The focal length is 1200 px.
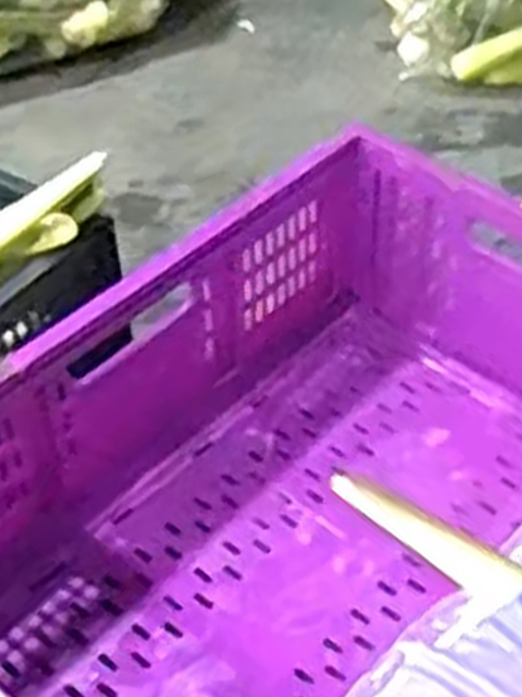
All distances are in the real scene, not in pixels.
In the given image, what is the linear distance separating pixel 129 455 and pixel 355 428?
0.208m

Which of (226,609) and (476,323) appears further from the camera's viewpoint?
(476,323)

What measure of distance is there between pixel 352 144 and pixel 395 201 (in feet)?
0.219

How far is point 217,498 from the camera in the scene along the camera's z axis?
3.406 feet

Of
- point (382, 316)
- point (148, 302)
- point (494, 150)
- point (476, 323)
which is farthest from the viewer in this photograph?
point (494, 150)

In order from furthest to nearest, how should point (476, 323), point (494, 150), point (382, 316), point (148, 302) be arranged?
1. point (494, 150)
2. point (382, 316)
3. point (476, 323)
4. point (148, 302)

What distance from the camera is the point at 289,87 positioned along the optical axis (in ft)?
4.767

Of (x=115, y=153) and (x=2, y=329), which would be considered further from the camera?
(x=115, y=153)

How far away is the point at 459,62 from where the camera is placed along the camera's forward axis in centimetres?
149.8

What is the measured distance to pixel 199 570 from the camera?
99.0cm

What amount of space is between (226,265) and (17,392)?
0.710ft

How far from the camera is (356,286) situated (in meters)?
1.195

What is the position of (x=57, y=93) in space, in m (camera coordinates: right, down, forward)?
(-0.256, -0.323, 1.544)

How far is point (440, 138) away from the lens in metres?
1.468

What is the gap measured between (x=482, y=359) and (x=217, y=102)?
1.762 ft

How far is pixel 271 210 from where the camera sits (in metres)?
1.014

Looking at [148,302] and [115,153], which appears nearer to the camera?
[148,302]

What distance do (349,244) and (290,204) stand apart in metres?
0.122

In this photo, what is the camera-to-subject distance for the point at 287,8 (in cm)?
162.0

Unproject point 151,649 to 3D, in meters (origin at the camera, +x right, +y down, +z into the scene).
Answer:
(-0.085, 0.236, 0.947)

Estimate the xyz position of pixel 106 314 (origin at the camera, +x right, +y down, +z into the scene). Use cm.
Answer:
(-11.6, -2.6, 92.1)

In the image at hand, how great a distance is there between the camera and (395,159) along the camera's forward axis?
1048 mm

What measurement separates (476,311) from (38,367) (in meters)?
0.423
